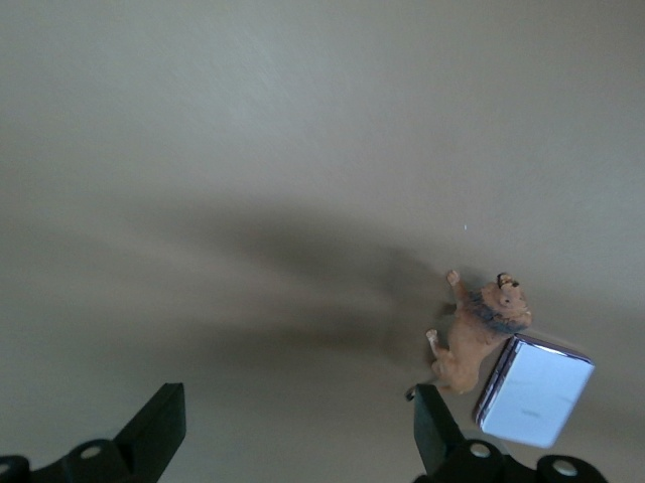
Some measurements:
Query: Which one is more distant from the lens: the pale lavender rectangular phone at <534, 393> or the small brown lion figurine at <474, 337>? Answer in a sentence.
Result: The pale lavender rectangular phone is deeper.
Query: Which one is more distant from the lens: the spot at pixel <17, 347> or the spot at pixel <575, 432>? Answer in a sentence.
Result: The spot at pixel <575, 432> is deeper.
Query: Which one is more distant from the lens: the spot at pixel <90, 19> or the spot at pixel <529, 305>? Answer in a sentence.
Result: The spot at pixel <529, 305> is deeper.
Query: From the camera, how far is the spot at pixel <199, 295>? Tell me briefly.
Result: About 28.2cm.
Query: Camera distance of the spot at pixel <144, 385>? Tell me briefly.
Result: Roughly 29.4cm from the viewpoint.
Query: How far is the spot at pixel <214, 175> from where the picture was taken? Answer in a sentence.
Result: That's 26.4cm.
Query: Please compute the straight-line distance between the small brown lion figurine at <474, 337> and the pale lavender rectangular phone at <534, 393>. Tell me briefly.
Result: About 11.1cm.
